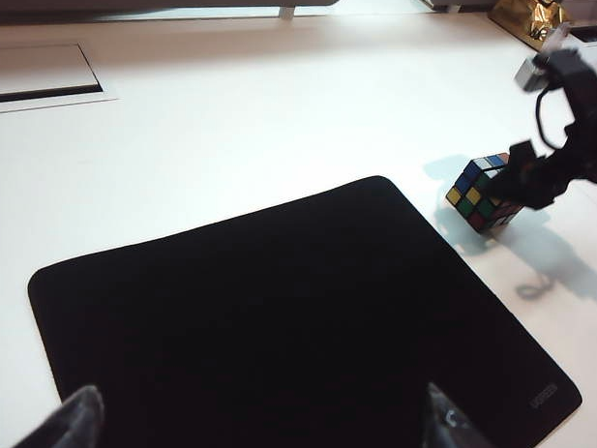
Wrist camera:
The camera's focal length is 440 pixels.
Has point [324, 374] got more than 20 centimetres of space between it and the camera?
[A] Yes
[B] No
[A]
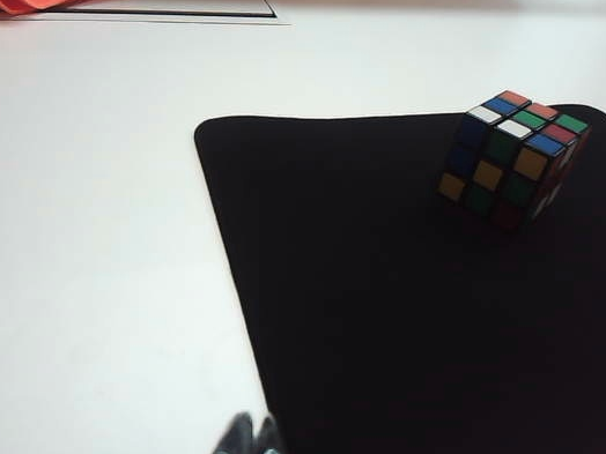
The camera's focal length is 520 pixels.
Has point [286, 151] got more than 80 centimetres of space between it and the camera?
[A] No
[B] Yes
[A]
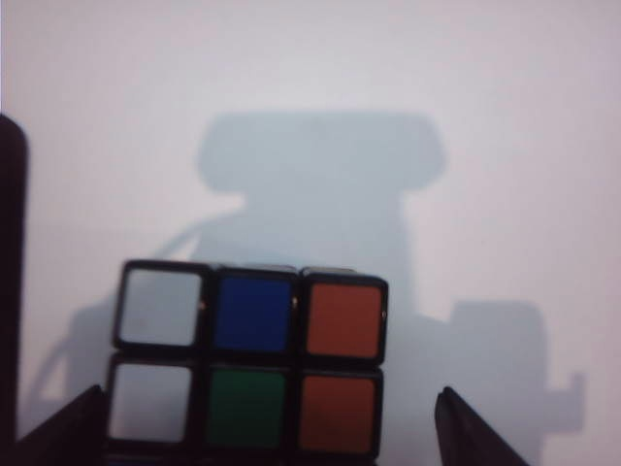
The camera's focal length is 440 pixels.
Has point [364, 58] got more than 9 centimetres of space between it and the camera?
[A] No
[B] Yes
[B]
